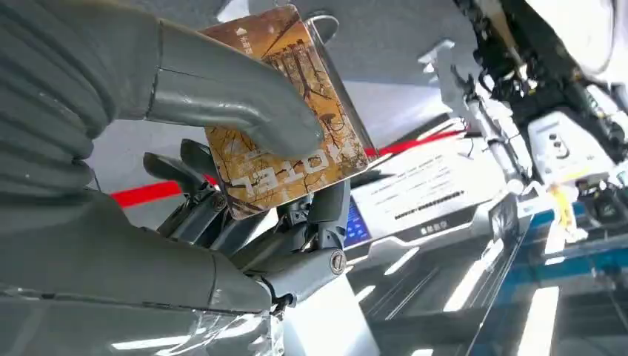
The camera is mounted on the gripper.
the surface at (542, 95) camera range: 1.63 metres
the surface at (552, 79) observed depth: 1.60 metres
the surface at (452, 184) range from camera: 8.00 metres
the surface at (586, 208) depth: 1.76 metres
